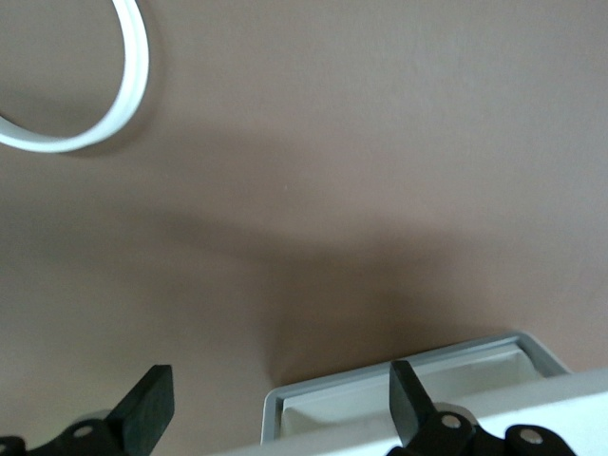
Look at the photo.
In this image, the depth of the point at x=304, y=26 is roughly 27.8 centimeters.
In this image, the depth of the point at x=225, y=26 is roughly 27.6 centimeters.
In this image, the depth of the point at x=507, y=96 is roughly 29.9 centimeters.
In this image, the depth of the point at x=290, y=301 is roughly 36.1 centimeters.
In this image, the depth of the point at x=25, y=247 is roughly 33.4 centimeters.
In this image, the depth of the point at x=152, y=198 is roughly 32.1 centimeters.
